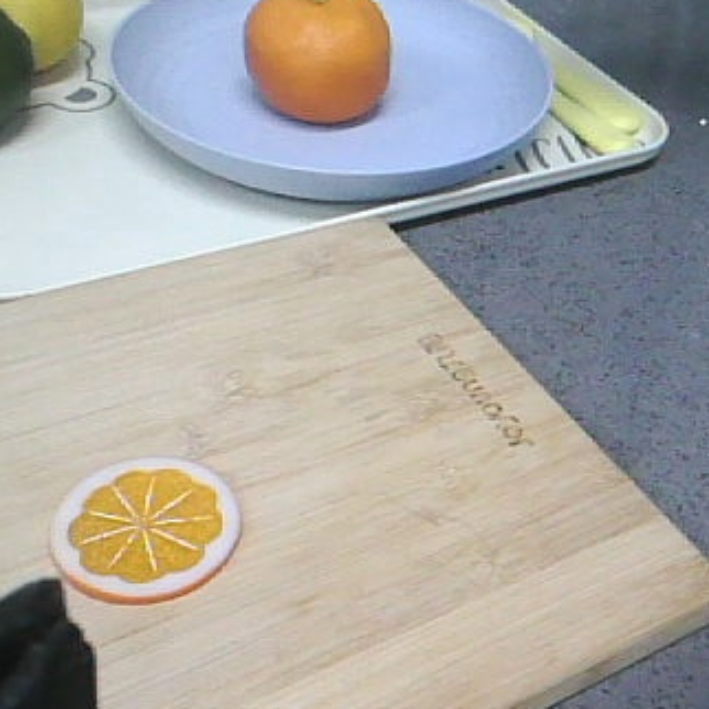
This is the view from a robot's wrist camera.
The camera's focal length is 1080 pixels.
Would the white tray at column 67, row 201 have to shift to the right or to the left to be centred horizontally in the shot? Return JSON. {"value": "right"}
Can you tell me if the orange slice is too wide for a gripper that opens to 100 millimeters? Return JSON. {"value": false}
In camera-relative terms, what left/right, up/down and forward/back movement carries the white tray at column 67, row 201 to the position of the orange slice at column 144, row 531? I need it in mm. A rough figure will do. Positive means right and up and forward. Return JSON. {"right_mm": 78, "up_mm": -135, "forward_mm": -151}
